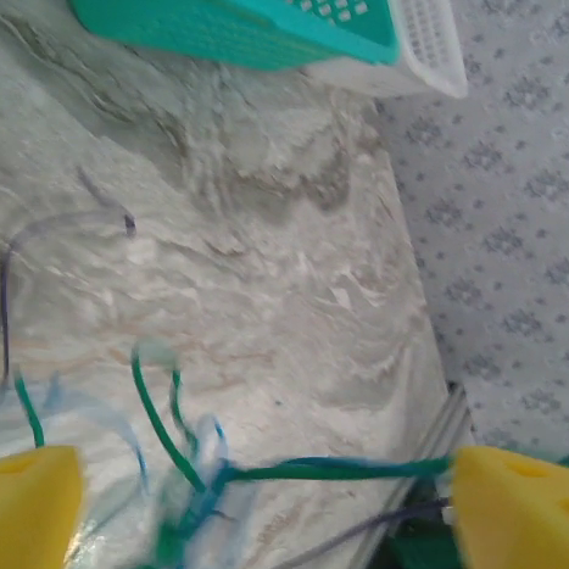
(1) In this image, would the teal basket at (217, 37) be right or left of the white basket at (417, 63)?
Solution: left
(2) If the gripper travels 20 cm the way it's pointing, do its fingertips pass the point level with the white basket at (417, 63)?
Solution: no
